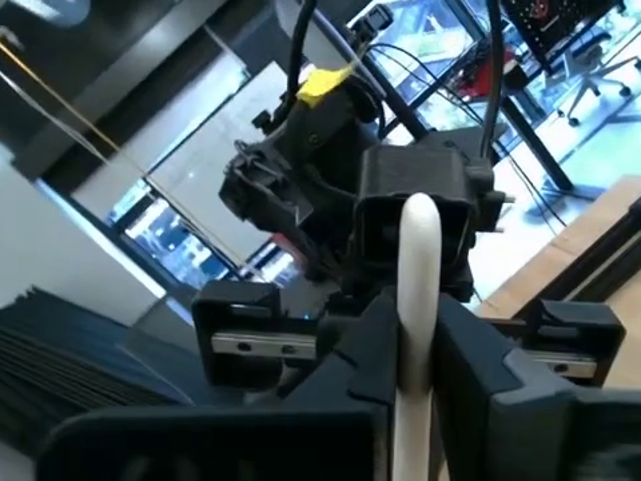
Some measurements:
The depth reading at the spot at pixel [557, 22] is 6.2 feet.
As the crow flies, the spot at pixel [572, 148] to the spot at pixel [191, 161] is 8.6 feet.
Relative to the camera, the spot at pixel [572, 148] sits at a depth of 9.3 feet.
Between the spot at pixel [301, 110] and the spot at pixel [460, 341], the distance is 0.6 feet.
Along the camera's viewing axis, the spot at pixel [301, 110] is 0.8 feet out.
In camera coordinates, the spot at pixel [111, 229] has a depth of 10.2 feet.
